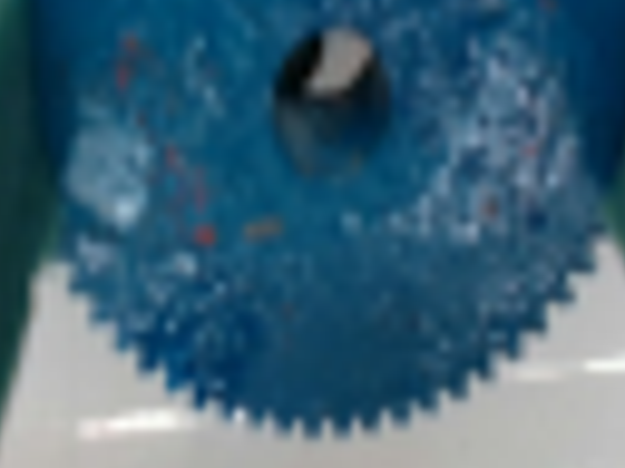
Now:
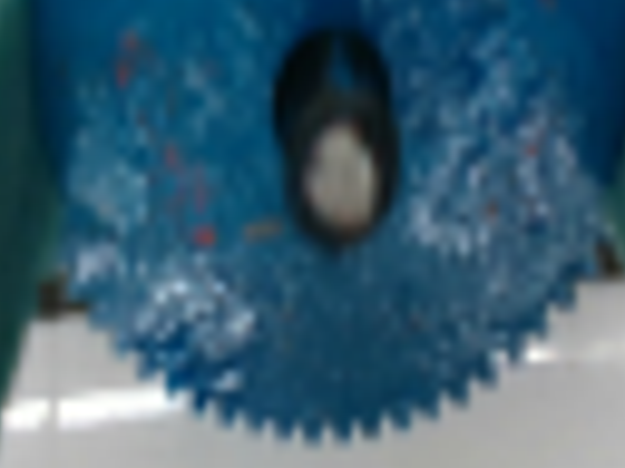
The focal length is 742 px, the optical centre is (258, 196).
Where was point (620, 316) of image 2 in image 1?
out of view
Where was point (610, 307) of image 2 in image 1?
out of view
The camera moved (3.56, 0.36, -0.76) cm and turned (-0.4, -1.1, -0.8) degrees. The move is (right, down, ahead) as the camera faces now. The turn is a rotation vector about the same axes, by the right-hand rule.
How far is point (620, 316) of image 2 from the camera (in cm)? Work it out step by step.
In image 1: out of view, so can't triangulate
Depth by eye ≈ 31.5 cm
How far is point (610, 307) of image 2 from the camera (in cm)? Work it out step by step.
In image 1: out of view, so can't triangulate
Depth by eye ≈ 31.3 cm
